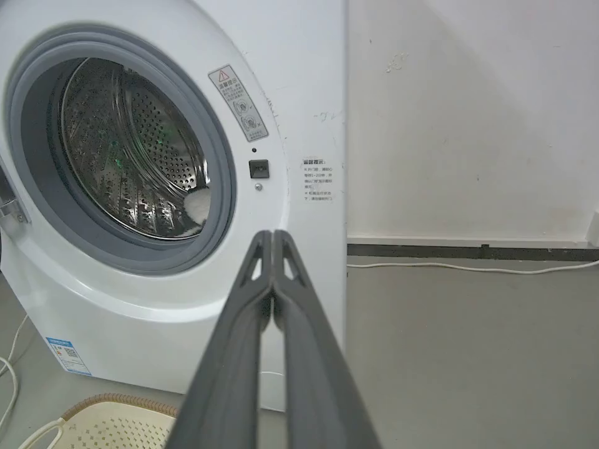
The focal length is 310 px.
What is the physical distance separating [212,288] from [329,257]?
0.194 metres

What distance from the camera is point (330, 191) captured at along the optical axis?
32.9cm

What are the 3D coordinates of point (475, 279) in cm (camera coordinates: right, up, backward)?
(46.9, -14.8, -87.1)

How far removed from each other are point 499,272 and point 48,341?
3.658 ft

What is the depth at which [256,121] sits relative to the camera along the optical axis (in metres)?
0.322

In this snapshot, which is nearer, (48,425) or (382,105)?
(48,425)

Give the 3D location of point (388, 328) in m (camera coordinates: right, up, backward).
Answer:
(0.208, -0.247, -0.751)

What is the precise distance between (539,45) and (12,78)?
37.71 inches

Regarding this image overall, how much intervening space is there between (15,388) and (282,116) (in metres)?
0.862

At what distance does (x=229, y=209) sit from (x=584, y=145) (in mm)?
870

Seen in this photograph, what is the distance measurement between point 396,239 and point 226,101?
0.755 meters

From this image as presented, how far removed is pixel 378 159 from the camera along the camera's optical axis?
2.789 feet

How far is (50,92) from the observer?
1.247 feet

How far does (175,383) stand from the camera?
566 millimetres

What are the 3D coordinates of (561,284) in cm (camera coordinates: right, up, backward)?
(66.5, -15.3, -83.0)

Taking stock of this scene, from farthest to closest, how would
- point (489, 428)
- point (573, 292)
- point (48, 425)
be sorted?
1. point (573, 292)
2. point (489, 428)
3. point (48, 425)

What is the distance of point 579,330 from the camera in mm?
710

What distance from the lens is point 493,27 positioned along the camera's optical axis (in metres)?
0.675

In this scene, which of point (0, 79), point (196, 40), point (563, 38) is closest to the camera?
point (196, 40)

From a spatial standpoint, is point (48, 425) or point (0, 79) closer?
point (0, 79)

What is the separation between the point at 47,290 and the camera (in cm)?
49.5

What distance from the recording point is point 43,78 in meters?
0.342

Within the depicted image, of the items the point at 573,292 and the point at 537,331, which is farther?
the point at 573,292
